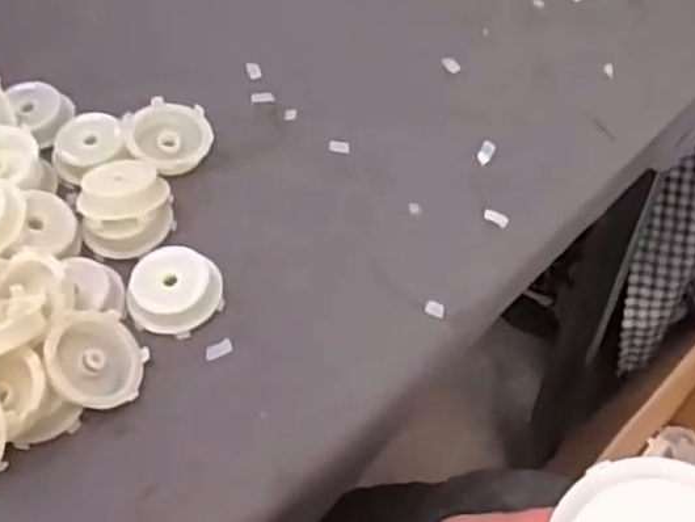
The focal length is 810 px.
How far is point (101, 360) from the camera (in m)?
0.422
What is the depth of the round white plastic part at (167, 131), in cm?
52.8
